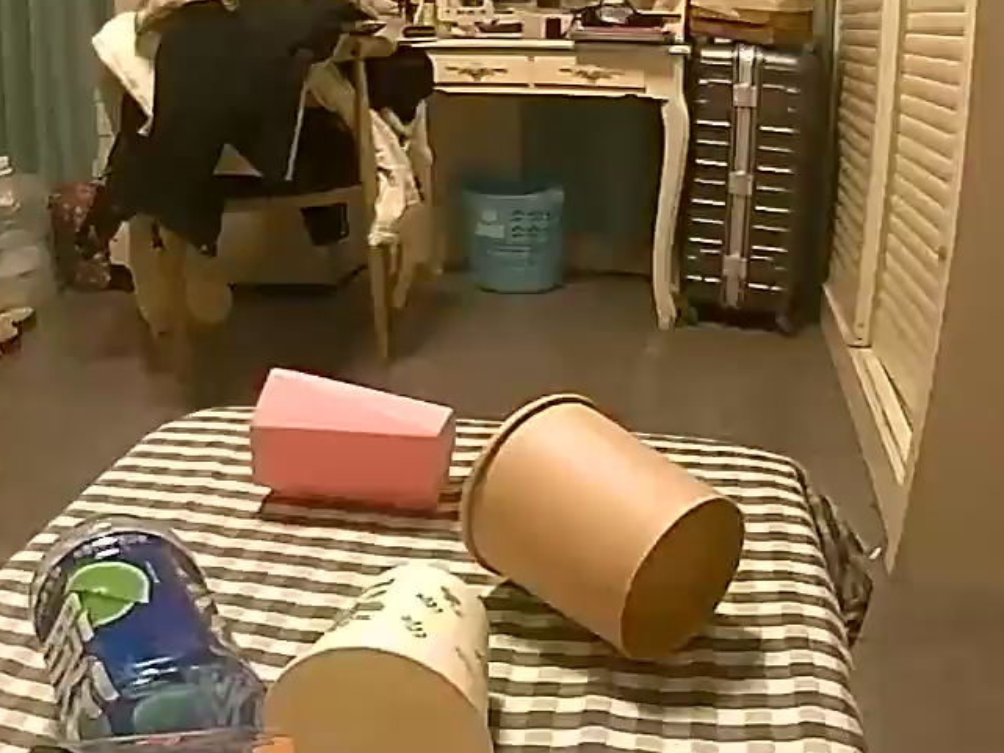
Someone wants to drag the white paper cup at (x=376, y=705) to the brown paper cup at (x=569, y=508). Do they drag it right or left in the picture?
Right

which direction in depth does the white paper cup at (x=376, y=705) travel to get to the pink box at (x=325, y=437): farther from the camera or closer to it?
Farther

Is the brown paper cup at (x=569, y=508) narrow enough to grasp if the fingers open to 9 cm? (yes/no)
Yes

